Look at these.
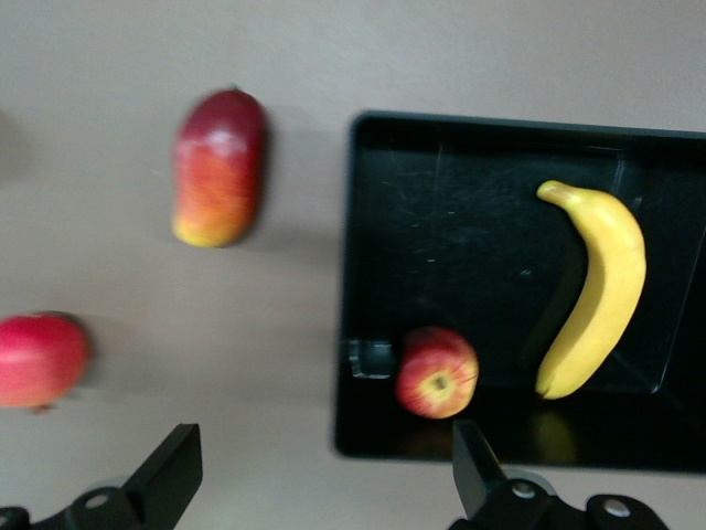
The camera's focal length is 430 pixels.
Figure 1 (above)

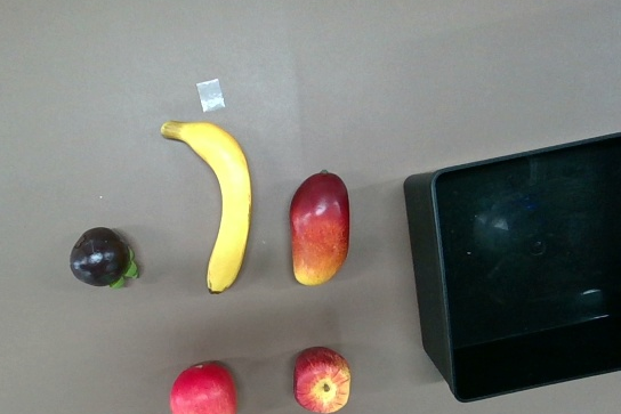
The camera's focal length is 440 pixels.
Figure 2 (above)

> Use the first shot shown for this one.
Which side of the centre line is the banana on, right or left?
right
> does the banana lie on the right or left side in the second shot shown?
left
